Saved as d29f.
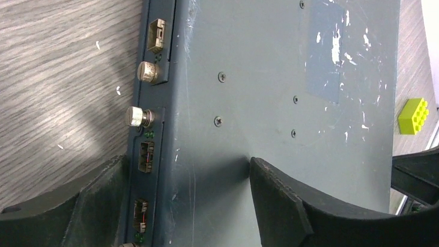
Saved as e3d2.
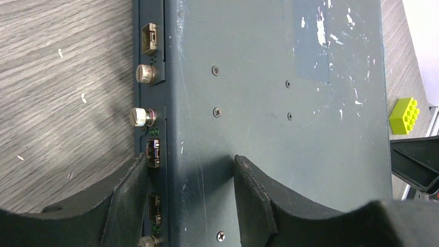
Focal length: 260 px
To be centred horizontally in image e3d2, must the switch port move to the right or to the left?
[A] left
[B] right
[B] right
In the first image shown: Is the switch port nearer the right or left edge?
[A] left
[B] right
[A] left
